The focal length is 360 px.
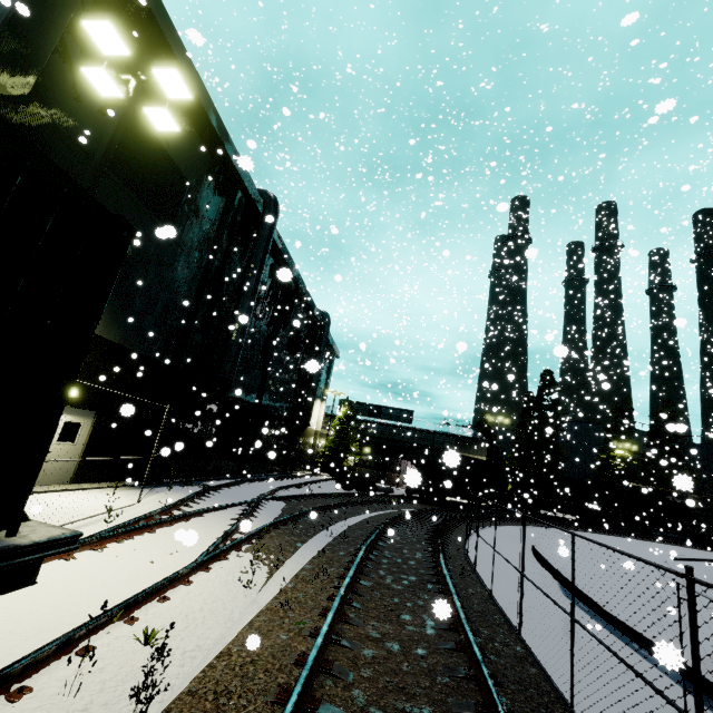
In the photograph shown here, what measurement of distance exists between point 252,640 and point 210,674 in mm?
616

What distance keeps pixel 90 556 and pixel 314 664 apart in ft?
15.2

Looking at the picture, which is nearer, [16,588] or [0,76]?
[16,588]

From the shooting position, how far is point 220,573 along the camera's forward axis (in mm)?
6500

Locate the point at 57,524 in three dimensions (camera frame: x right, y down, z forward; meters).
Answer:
(-6.81, 3.82, 8.12)

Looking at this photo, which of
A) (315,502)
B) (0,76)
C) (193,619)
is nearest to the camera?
(193,619)

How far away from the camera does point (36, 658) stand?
3303 mm

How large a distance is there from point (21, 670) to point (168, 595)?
2.22 m

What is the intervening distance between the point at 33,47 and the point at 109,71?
285 centimetres

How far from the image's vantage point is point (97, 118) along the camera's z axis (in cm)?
1120

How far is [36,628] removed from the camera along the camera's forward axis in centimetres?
396

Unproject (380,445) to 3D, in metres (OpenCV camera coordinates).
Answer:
(3.14, 11.62, 46.78)

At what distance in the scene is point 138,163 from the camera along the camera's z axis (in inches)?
517

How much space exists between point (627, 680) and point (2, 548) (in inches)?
331

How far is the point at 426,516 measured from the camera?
20375mm

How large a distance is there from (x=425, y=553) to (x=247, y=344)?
16877 millimetres

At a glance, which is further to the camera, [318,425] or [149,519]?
[318,425]

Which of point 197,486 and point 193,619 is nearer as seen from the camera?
point 193,619

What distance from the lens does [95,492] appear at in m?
11.9

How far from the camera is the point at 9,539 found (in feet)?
8.39

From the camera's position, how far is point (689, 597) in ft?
9.77

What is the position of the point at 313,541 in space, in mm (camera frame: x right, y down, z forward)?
(-1286, 5561, 10688)

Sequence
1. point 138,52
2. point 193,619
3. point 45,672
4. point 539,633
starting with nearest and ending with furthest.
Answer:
point 45,672 → point 193,619 → point 539,633 → point 138,52
